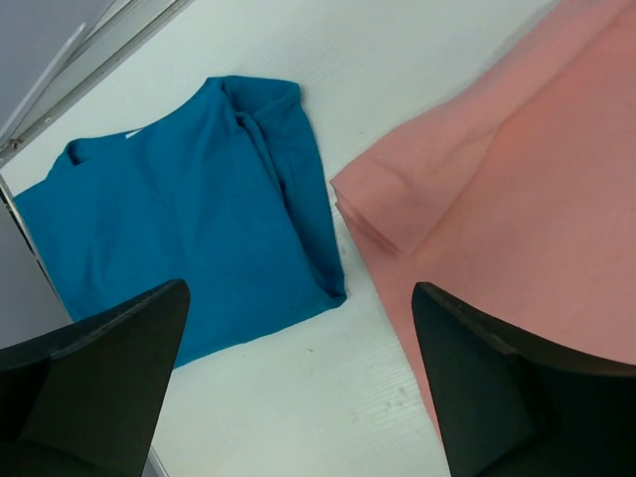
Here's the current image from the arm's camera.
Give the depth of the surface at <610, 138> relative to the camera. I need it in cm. 25.9
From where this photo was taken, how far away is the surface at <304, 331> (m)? 0.326
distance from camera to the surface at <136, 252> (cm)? 33.0
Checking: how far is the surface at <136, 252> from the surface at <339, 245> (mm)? 173
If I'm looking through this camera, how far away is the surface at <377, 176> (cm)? 29.5
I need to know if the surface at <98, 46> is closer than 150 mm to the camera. no
